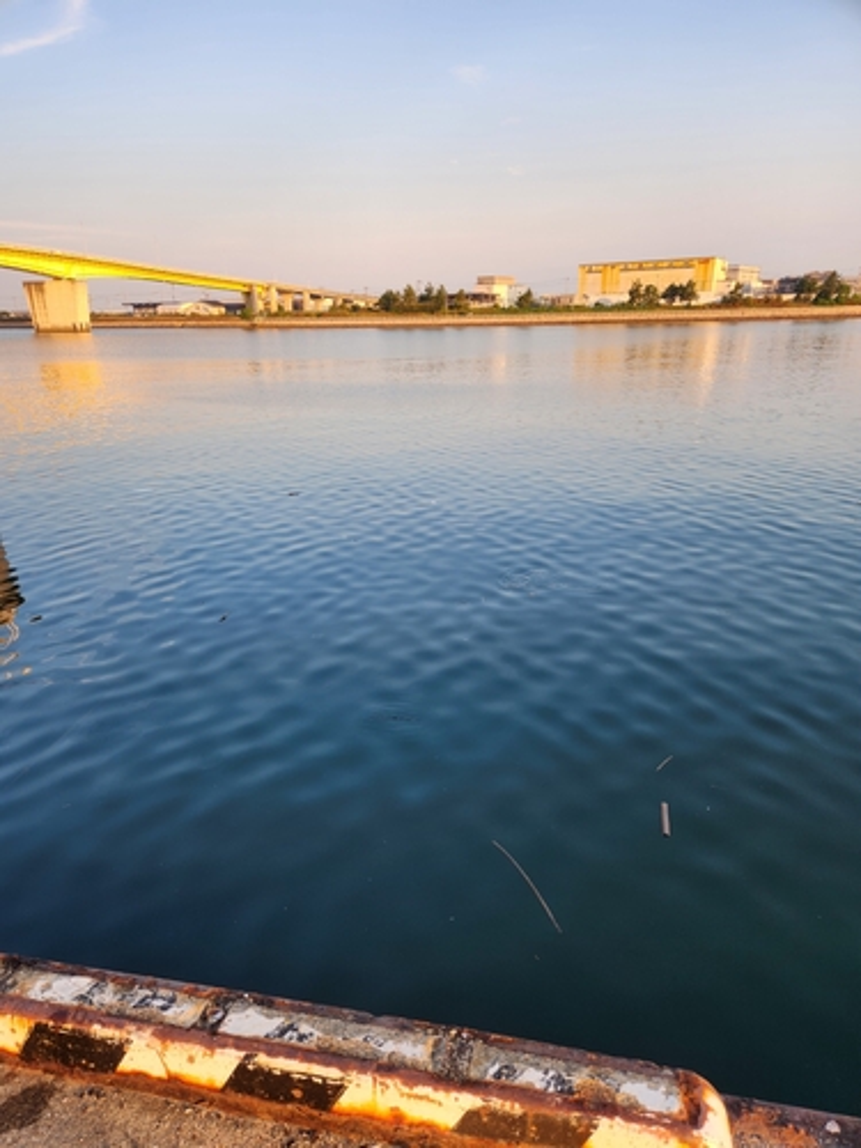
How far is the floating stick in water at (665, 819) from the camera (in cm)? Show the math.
Edges: (663, 801), (666, 837)
True span ≈ 32.8 cm
Span in pixels = sqrt((666 - 663)^2 + (837 - 801)^2) = 36 px
Focal length ≈ 690 px
Distance = focal length * true span / span in pixels = 690 * 32.8 / 36 = 628.7 cm
